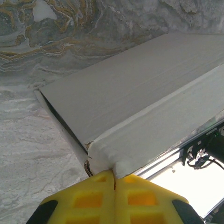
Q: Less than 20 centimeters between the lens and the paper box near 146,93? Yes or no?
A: Yes.
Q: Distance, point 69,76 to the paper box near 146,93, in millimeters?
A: 115
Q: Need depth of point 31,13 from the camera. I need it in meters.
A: 0.166
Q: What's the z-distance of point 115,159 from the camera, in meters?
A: 0.086
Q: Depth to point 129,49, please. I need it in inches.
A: 9.2
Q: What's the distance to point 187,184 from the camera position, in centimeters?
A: 55.5
